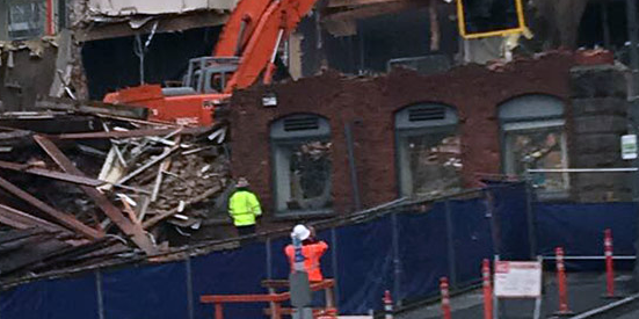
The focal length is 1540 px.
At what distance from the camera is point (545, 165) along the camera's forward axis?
31753mm

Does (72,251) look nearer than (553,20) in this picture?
Yes

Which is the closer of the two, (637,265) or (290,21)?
(637,265)

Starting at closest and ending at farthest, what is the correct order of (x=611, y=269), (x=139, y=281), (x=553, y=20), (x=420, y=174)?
(x=139, y=281) < (x=611, y=269) < (x=420, y=174) < (x=553, y=20)

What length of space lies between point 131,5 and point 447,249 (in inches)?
912

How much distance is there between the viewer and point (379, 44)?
49.3 meters

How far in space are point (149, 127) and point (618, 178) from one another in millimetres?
10803

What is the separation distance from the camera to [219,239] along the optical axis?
3171cm

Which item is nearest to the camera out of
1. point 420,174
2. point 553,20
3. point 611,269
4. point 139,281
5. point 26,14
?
point 139,281

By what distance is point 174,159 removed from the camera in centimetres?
3368

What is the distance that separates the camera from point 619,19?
45.0 metres

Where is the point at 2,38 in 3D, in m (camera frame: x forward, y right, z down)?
(56.06, -11.61, -4.43)

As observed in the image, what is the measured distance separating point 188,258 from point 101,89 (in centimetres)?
2743

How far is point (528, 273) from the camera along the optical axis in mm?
24000

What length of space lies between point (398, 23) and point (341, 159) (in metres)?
14.8

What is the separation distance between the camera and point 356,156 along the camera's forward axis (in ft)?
109

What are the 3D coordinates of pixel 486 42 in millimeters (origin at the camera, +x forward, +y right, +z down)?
(39970, 4299, -3019)

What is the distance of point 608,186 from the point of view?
3081 cm

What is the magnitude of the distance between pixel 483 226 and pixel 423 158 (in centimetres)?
381

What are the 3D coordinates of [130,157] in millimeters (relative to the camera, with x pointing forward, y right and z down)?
(33418, -4122, -52)

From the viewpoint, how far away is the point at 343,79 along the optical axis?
33.3m

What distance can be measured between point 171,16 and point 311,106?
1623 cm

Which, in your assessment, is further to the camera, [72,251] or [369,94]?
[369,94]
